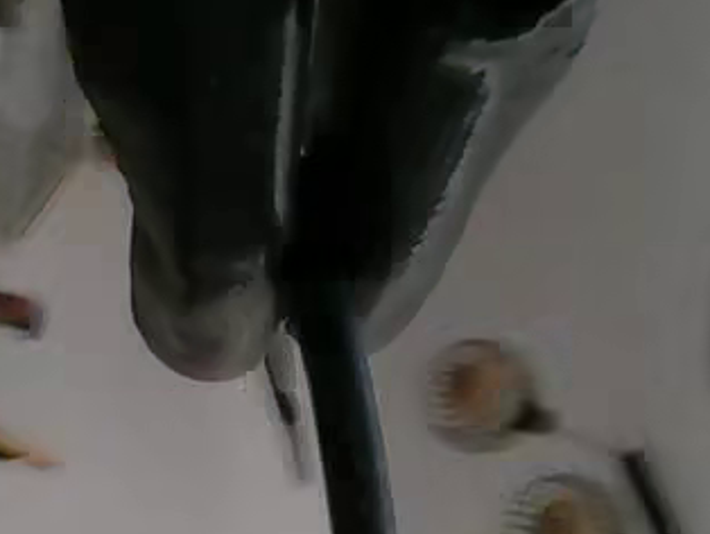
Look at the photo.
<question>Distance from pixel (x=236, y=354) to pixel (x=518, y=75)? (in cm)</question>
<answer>approximately 3.8 cm</answer>
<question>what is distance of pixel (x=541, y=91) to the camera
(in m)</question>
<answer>approximately 0.070 m</answer>
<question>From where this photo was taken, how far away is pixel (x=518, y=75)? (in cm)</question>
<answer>approximately 6.8 cm</answer>
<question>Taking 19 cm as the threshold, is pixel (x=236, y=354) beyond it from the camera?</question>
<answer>no</answer>
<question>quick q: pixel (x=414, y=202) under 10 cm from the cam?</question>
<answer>yes</answer>
